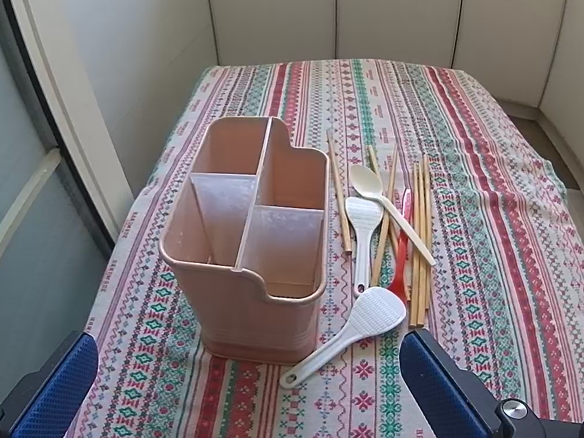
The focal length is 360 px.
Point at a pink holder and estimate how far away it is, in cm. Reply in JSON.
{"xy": [243, 243], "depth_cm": 20.3}
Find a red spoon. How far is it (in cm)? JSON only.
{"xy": [396, 286], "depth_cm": 32.6}
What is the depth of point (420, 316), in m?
0.301
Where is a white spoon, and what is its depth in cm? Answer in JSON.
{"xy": [377, 310], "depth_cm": 30.6}
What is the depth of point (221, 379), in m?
0.286
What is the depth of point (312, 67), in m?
0.667
